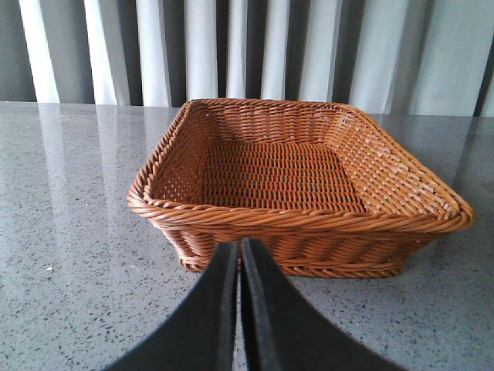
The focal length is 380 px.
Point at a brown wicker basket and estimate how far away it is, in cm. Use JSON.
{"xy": [302, 219], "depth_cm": 24.5}
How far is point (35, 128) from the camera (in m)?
0.609
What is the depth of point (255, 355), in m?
0.075
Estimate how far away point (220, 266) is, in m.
0.093
